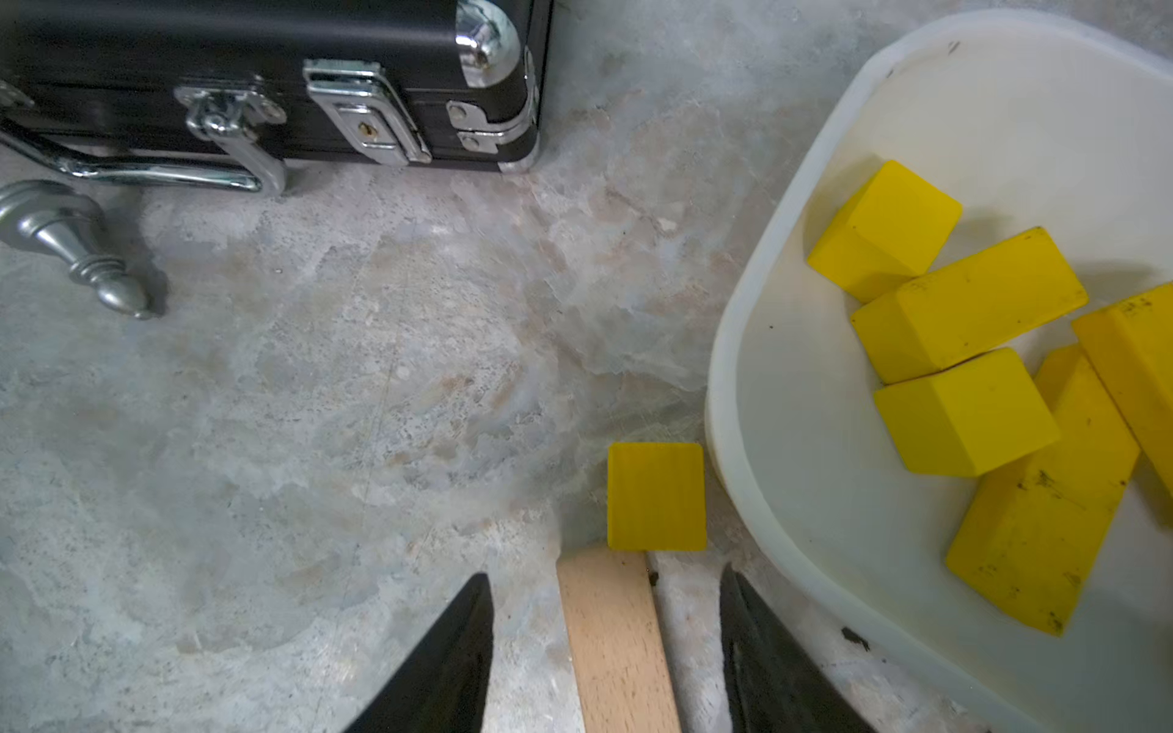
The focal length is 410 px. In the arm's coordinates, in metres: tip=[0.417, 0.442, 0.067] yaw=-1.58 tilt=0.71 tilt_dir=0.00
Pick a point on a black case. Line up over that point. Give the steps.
Black case: at (253, 38)
Spot straight below the gripper: (599, 560)
Error right in the picture ≈ -0.105 m
Error up in the picture ≈ 0.143 m
Picture right, in the arm's axes = (cos(yaw), sin(yaw)) = (cos(-1.58), sin(-1.58)) = (-0.009, -1.000)
Picture up, in the arm's axes = (-sin(yaw), cos(yaw)) = (1.000, -0.009)
Move = error right × picture right + error up × picture up = -0.105 × (-0.009, -1.000) + 0.143 × (1.000, -0.009) = (0.144, 0.104) m
Target = tip + move = (0.417, 0.442) + (0.144, 0.104) = (0.561, 0.546) m
Length of the move = √(0.144² + 0.104²) = 0.178 m
Lined up to begin with (within 0.02 m)? 0.178 ≥ 0.02, so no
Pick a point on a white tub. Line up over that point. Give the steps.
White tub: at (729, 381)
Spot straight below the gripper: (599, 560)
Error right in the picture ≈ 0.030 m
Error up in the picture ≈ 0.045 m
Picture right, in the arm's axes = (cos(yaw), sin(yaw)) = (cos(-1.58), sin(-1.58)) = (-0.009, -1.000)
Picture up, in the arm's axes = (-sin(yaw), cos(yaw)) = (1.000, -0.009)
Move = error right × picture right + error up × picture up = 0.030 × (-0.009, -1.000) + 0.045 × (1.000, -0.009) = (0.045, -0.030) m
Target = tip + move = (0.417, 0.442) + (0.045, -0.030) = (0.462, 0.412) m
Length of the move = √(0.045² + (-0.030)²) = 0.054 m
Lined up to begin with (within 0.02 m)? 0.054 ≥ 0.02, so no
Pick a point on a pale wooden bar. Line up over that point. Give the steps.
Pale wooden bar: at (619, 647)
Spot straight below the gripper: (599, 560)
Error right in the picture ≈ 0.006 m
Error up in the picture ≈ -0.024 m
Picture right, in the arm's axes = (cos(yaw), sin(yaw)) = (cos(-1.58), sin(-1.58)) = (-0.009, -1.000)
Picture up, in the arm's axes = (-sin(yaw), cos(yaw)) = (1.000, -0.009)
Move = error right × picture right + error up × picture up = 0.006 × (-0.009, -1.000) + (-0.024) × (1.000, -0.009) = (-0.024, -0.006) m
Target = tip + move = (0.417, 0.442) + (-0.024, -0.006) = (0.393, 0.436) m
Length of the move = √((-0.024)² + (-0.006)²) = 0.025 m
Lined up to begin with (within 0.02 m)? 0.025 ≥ 0.02, so no
